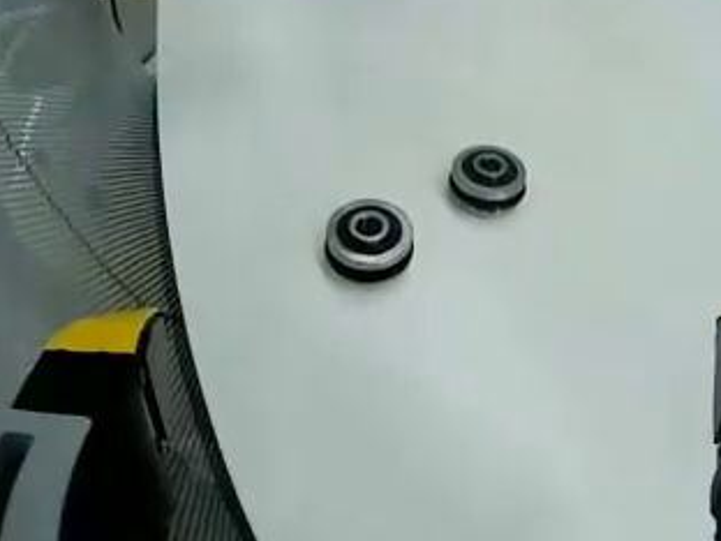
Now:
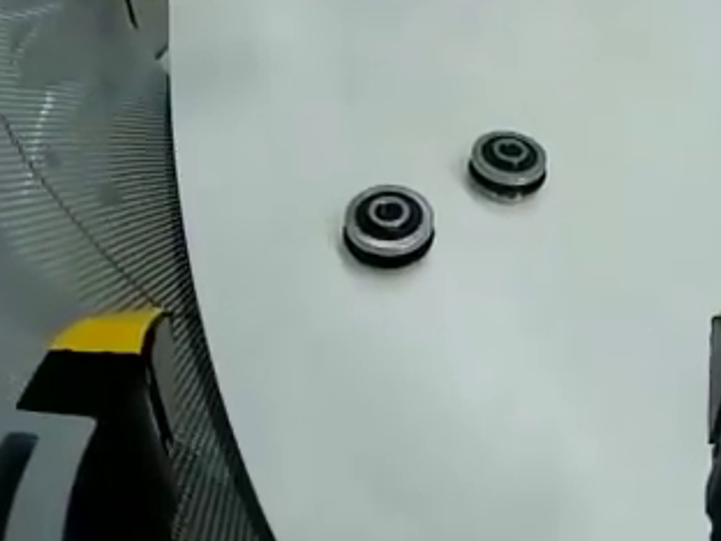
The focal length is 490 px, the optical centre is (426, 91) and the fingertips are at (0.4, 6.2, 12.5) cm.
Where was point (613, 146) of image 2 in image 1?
[596, 159]
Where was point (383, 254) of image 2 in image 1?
[364, 268]
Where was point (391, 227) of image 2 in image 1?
[372, 242]
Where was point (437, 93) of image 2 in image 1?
[421, 104]
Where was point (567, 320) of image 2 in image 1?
[547, 333]
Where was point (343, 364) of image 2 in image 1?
[324, 374]
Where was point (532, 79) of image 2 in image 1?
[514, 86]
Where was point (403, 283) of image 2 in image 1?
[384, 296]
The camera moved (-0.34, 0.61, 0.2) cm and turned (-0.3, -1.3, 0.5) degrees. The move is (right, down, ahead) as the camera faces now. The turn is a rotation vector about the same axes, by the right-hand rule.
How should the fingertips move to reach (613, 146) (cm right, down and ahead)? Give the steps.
Same point in image 1: (596, 159)
Lens distortion: small
With the camera's turn undone = (596, 159) rotated by (0.3, 1.3, -0.5) degrees = (609, 155)
Disparity in y = 155 − 146 = 9 px, too small to triangulate
Estimated depth ≈ 30.3 cm
Right of the camera ≈ 12.2 cm
Down from the camera ≈ 3.6 cm
Offset = (right, down, depth) − fingertips = (12.2, 3.6, 30.3) − (0.4, 6.2, 12.5) = (11.8, -2.6, 17.8) cm
Would the fingertips close on that exact spot? no
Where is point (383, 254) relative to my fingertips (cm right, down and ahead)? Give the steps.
Same point in image 1: (364, 268)
Lens distortion: too large to triangulate
Estimated depth ≈ 20.8 cm
Right of the camera ≈ -1.9 cm
Down from the camera ≈ 7.2 cm
Offset = (right, down, depth) − fingertips = (-1.9, 7.2, 20.8) − (0.4, 6.2, 12.5) = (-2.3, 1.0, 8.3) cm
Would the fingertips close on that exact spot? no
